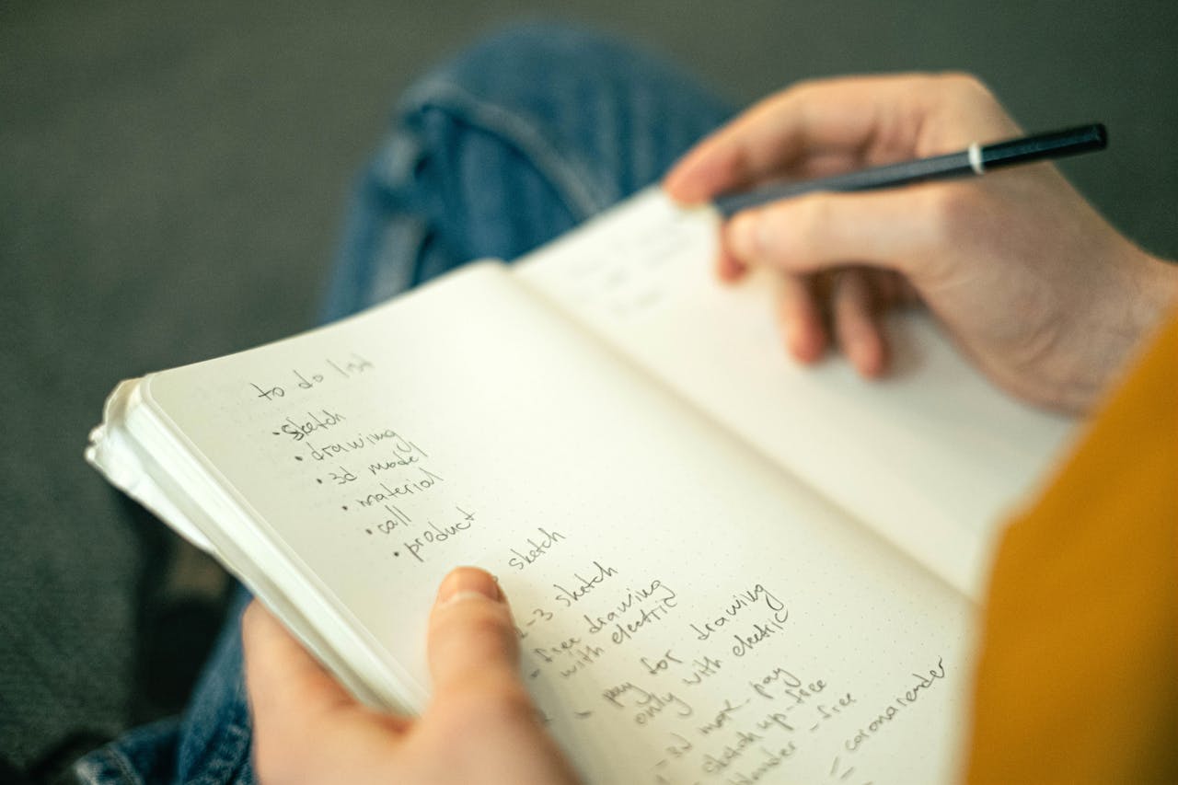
The black pen located at (930, 165): how wide? 6 mm
Depth reading at the black pen located at (930, 165)? 337 mm
